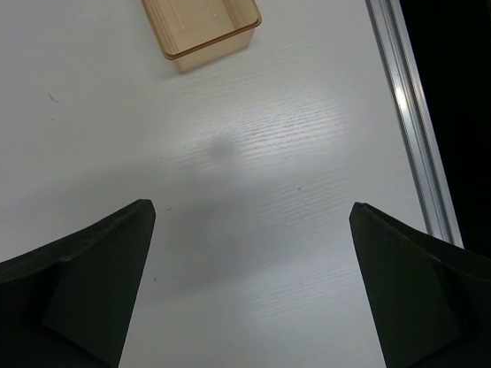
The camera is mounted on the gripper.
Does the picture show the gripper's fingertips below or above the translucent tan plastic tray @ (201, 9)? The gripper's fingertips appear below the translucent tan plastic tray @ (201, 9) in the picture.
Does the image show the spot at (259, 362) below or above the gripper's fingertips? The spot at (259, 362) appears below the gripper's fingertips in the image.
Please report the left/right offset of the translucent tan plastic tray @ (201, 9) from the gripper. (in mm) Probably 46 mm to the left.
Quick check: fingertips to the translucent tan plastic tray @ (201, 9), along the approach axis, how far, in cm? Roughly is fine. The translucent tan plastic tray @ (201, 9): 24 cm.
